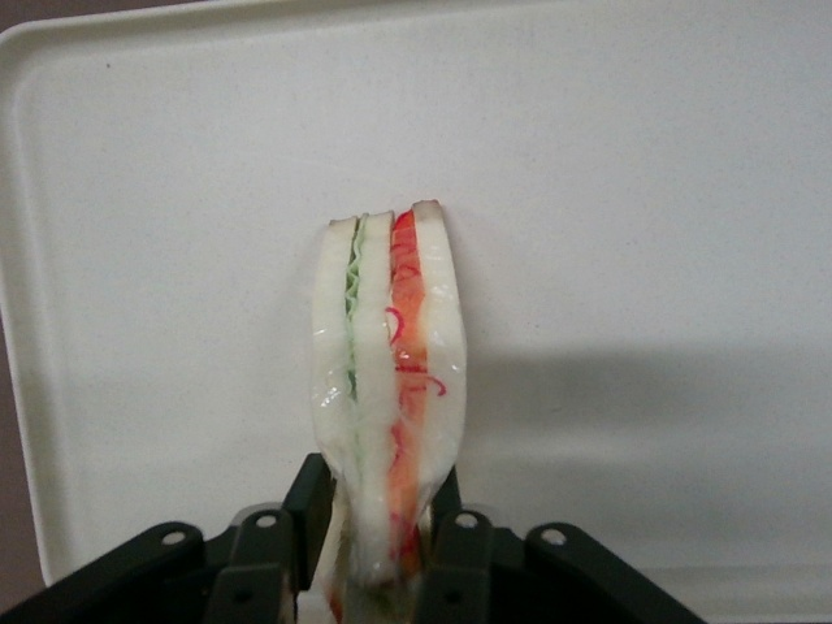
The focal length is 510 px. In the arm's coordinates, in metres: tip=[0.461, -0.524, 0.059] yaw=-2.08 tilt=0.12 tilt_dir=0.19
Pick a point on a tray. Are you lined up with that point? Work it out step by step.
Tray: at (625, 159)
Spot straight below the gripper: (382, 480)
Offset right in the picture ≈ 0.093 m
Offset up in the picture ≈ 0.113 m
Picture right, in the arm's axes = (cos(yaw), sin(yaw)) = (cos(-2.08), sin(-2.08)) = (-0.487, -0.873)
Picture up, in the arm's axes = (-sin(yaw), cos(yaw)) = (0.873, -0.487)
Move = offset right · picture right + offset up · picture up = 0.093 · (-0.487, -0.873) + 0.113 · (0.873, -0.487) = (0.053, -0.136) m
Target = tip + move = (0.461, -0.524) + (0.053, -0.136) = (0.514, -0.660) m
Length of the move = √(0.053² + (-0.136)²) = 0.146 m
Lined up (within 0.02 m)? 0.146 ≥ 0.02, so no
